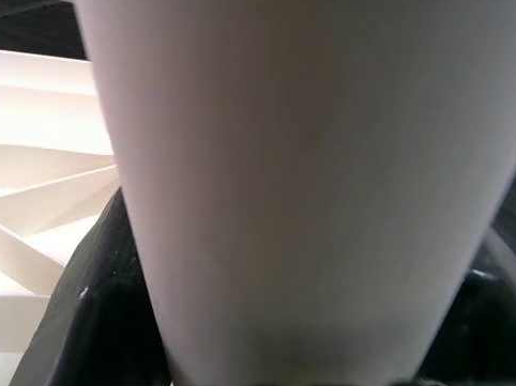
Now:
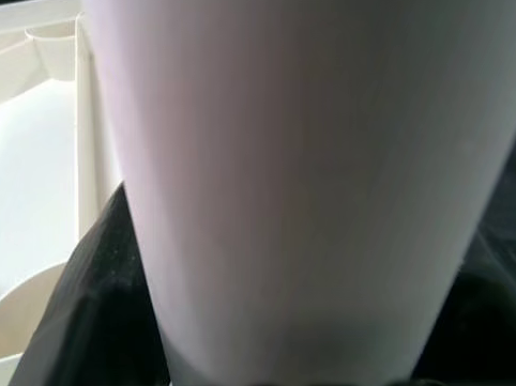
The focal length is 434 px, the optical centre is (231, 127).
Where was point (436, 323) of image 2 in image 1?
on the gripper
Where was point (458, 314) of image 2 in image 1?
on the gripper
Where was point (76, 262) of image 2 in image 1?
on the gripper
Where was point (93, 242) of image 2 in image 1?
on the gripper
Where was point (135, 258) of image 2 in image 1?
on the gripper
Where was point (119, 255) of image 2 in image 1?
on the gripper
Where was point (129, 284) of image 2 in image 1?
on the gripper
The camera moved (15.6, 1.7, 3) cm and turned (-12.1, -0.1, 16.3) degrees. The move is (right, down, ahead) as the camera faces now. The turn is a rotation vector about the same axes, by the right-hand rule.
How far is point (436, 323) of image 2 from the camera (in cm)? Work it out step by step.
Same point in image 1: it moves with the camera, so can't triangulate
Estimated depth ≈ 6.2 cm
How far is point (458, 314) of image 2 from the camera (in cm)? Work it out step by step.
Same point in image 1: it moves with the camera, so can't triangulate
Estimated depth ≈ 6.1 cm
